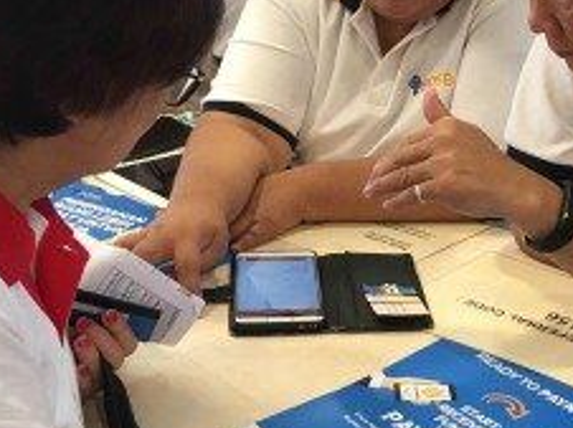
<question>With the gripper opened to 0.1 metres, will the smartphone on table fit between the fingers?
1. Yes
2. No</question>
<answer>1. Yes</answer>
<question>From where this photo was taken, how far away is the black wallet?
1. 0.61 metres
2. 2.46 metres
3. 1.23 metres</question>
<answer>3. 1.23 metres</answer>
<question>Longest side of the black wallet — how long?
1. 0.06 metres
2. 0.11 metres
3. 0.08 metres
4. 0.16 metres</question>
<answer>4. 0.16 metres</answer>
